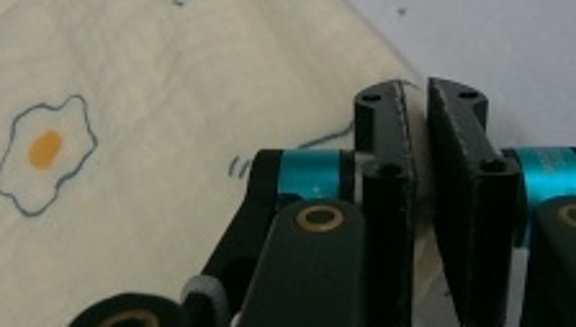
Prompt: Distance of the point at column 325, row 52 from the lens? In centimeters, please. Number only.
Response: 11.6

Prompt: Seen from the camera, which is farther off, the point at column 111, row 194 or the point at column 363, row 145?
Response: point at column 111, row 194

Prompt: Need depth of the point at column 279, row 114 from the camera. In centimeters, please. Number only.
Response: 11.3

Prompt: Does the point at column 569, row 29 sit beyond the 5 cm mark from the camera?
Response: Yes.

